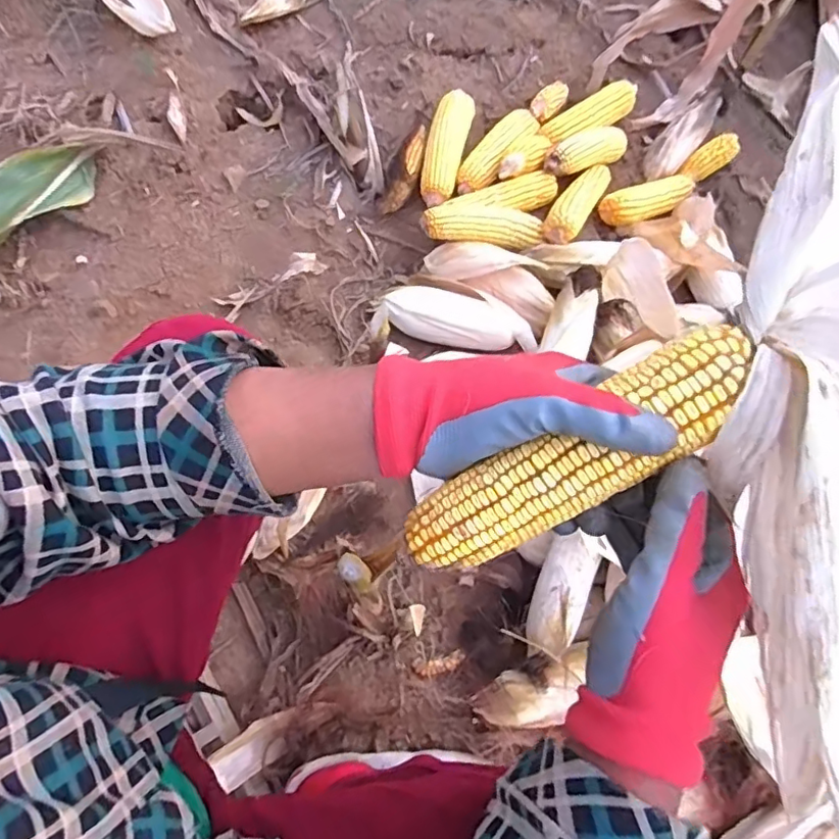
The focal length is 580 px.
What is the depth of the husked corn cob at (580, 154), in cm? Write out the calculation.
Edges: (544, 162), (628, 139)
Physical size ≈ 13.6 cm
Apparent size = sqrt((628 - 544)^2 + (162 - 139)^2) = 87 px
Distance from the camera = focal length * physical size / apparent size = 580 * 13.6 / 87 = 90.7 cm
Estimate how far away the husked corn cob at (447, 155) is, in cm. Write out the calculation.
Edges: (461, 89), (428, 207)
Physical size ≈ 19.4 cm
Apparent size = sqrt((461 - 428)^2 + (207 - 89)^2) = 123 px
Distance from the camera = focal length * physical size / apparent size = 580 * 19.4 / 123 = 91.5 cm
